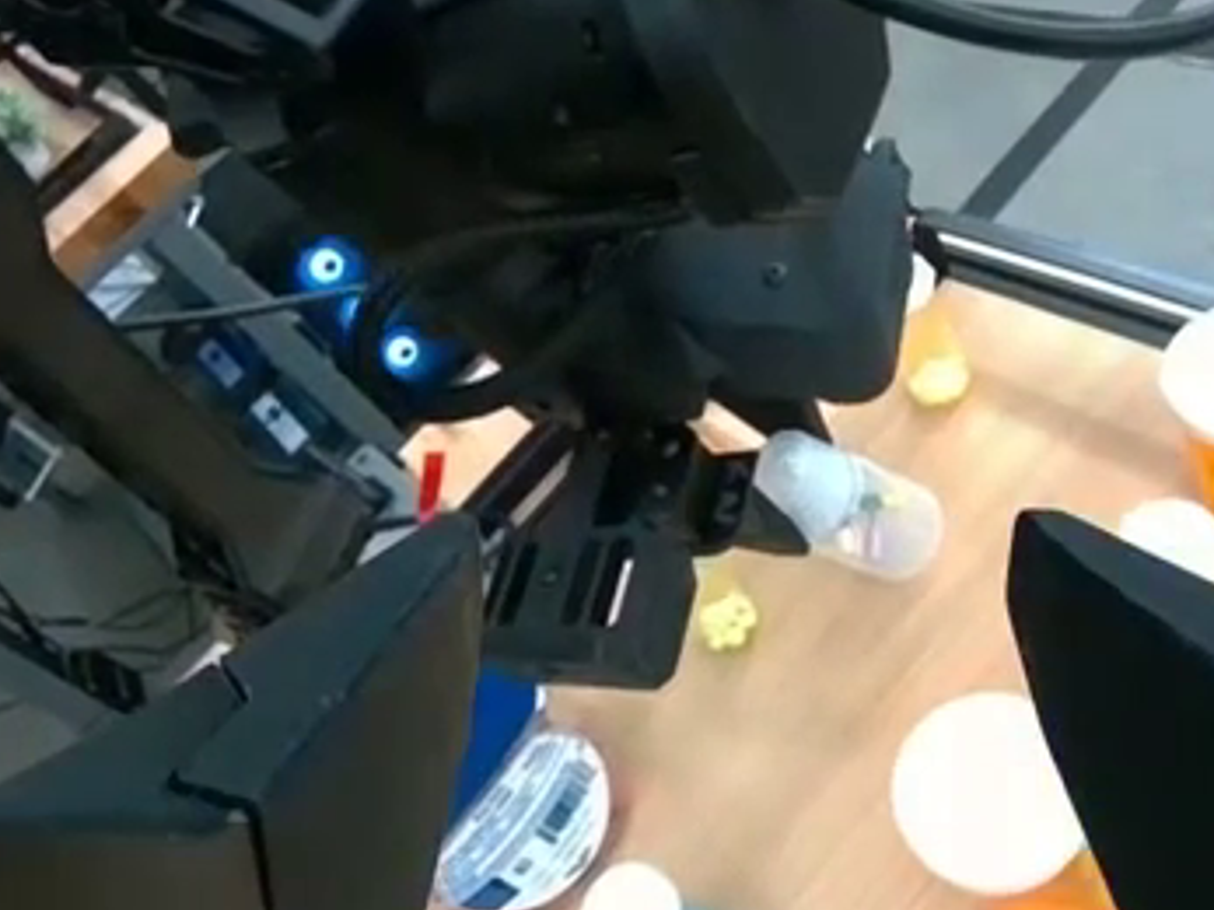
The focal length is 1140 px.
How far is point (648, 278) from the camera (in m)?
0.26
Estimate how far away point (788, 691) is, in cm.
37.5
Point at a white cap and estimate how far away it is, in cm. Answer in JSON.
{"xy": [977, 796], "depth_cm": 26.1}
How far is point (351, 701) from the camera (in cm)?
7.0
